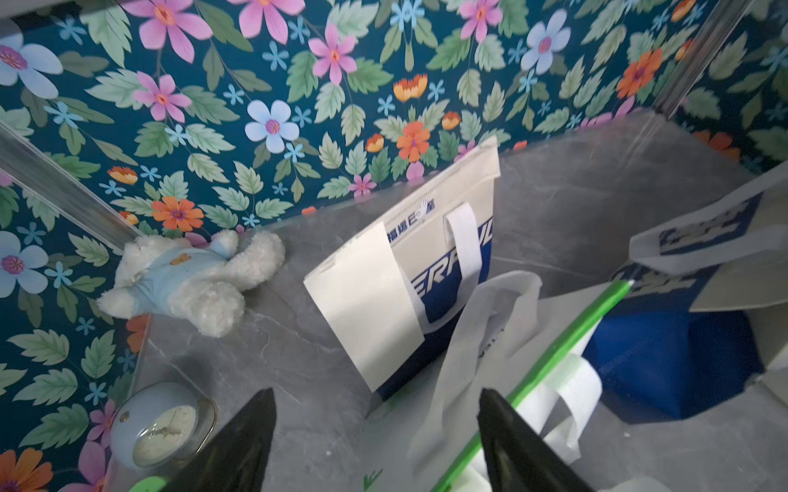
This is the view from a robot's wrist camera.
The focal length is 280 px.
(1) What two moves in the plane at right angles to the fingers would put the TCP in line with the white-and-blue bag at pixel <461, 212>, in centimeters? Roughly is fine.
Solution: right 7 centimeters; up 0 centimeters
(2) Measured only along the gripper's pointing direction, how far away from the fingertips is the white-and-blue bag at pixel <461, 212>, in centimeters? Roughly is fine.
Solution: 17 centimeters
